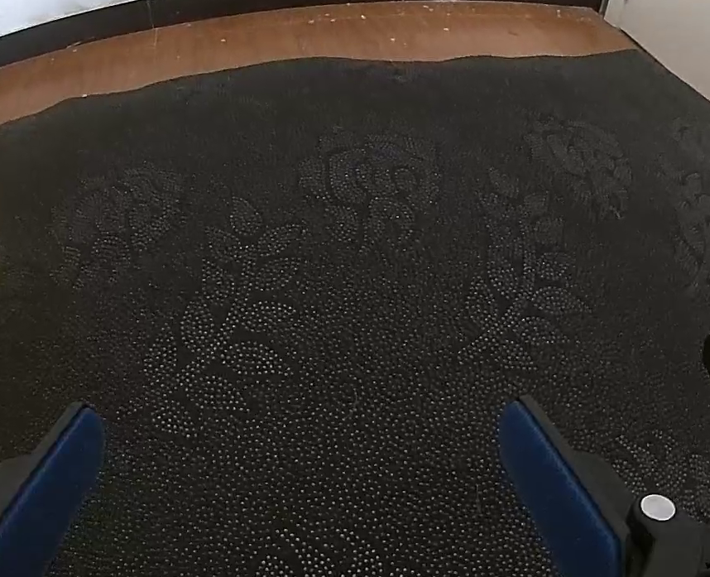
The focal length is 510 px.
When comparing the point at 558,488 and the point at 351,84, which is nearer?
the point at 558,488

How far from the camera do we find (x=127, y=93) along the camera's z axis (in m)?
0.36

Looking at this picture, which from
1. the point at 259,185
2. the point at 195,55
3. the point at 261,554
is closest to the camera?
the point at 261,554

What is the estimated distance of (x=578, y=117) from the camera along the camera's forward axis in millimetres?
369

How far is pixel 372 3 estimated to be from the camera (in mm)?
1412

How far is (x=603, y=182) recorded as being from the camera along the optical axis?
0.32 m

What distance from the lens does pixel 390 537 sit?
19.1 centimetres

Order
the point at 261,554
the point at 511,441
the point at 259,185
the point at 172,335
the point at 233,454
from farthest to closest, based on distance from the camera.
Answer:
the point at 259,185
the point at 172,335
the point at 233,454
the point at 261,554
the point at 511,441

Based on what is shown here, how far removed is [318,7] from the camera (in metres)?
1.38

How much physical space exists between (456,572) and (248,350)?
139 millimetres

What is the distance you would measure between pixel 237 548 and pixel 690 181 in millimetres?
398

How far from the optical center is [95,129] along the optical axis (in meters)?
0.33

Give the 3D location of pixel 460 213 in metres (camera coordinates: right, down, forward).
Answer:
(0.063, -0.044, 0.296)

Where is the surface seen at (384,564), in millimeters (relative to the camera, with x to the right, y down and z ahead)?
(15, 112, 184)

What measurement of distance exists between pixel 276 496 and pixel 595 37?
1.76 m

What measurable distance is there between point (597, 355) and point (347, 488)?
0.14 m

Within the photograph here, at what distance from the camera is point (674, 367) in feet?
0.79

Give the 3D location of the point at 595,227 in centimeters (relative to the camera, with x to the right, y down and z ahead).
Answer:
(15.5, -3.7, 29.7)

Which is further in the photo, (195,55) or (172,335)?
(195,55)

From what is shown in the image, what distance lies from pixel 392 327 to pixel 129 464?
0.14m

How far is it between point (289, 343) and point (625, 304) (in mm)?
191

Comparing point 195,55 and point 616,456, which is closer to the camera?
point 616,456

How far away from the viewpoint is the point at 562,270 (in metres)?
0.28
